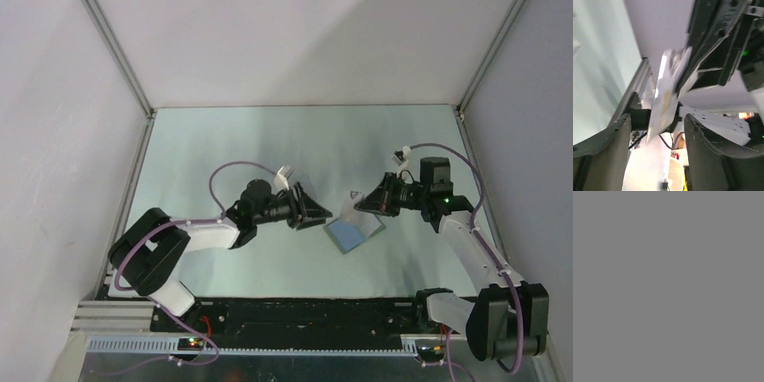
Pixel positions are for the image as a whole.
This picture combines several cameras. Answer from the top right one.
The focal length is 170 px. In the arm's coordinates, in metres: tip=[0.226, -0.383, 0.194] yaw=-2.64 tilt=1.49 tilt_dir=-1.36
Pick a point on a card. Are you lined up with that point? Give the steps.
Card: at (665, 100)
Where the gripper would land if it went straight down: (653, 117)
Gap right in the image ≈ 0.002 m
Gap up in the image ≈ 0.017 m
Image right, in the arm's axes = (cos(yaw), sin(yaw)) = (cos(-2.64), sin(-2.64)) = (-0.877, -0.481)
Image up, in the arm's axes = (-sin(yaw), cos(yaw)) = (0.481, -0.877)
Move = gap right * image right + gap up * image up = 0.002 * (-0.877, -0.481) + 0.017 * (0.481, -0.877) = (0.006, -0.016) m
New position = tip + move = (0.226, -0.383) + (0.006, -0.016) = (0.232, -0.399) m
Distance to move = sqrt(0.006^2 + (-0.016)^2) = 0.017 m
Lined up (within 0.02 m)? 0.017 < 0.02, so yes
